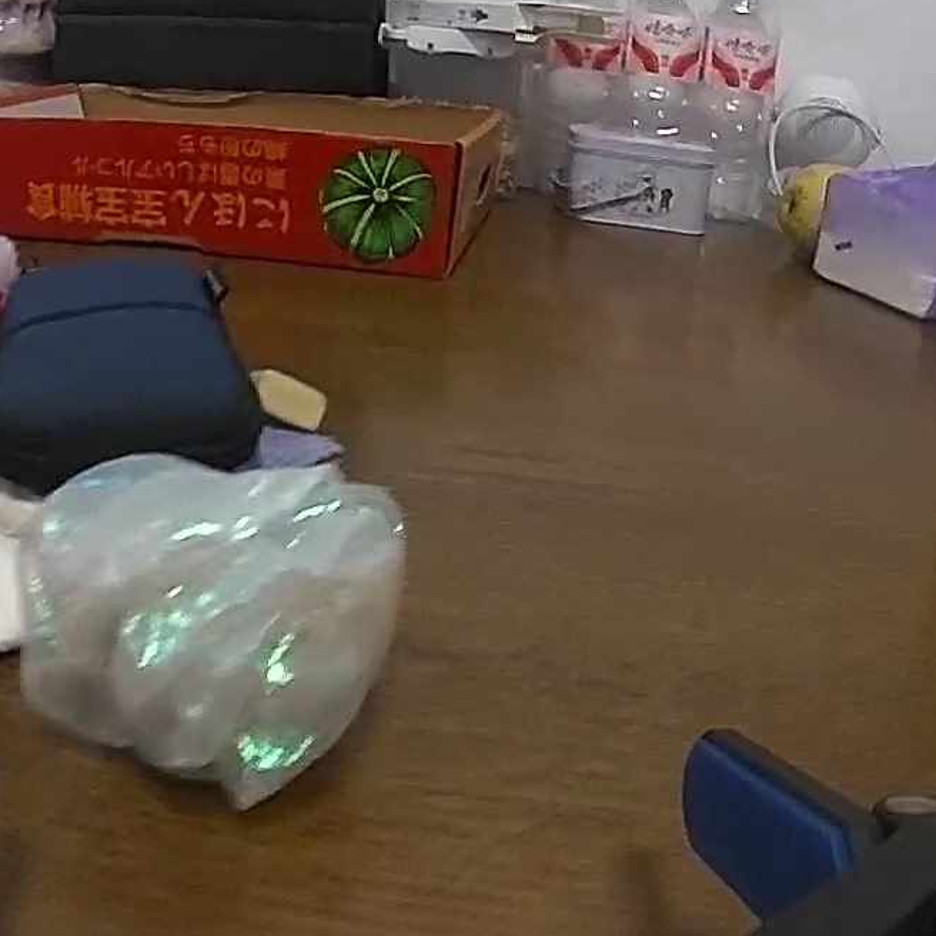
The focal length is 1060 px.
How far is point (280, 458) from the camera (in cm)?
29.2
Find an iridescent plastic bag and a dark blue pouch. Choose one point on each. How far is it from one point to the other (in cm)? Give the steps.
Iridescent plastic bag: at (209, 618), depth ≈ 16.3 cm
Dark blue pouch: at (113, 361), depth ≈ 26.8 cm
Gap in the image plane ≈ 6.5 cm
Depth gap = 26.8 - 16.3 = 10.5 cm
Distance = √(gap in the image plane² + depth gap²) = √(6.5² + 10.5²) = 12.3 cm
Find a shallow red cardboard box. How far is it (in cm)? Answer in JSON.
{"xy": [327, 180], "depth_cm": 51.5}
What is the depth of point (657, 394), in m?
0.395
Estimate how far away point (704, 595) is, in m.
0.262
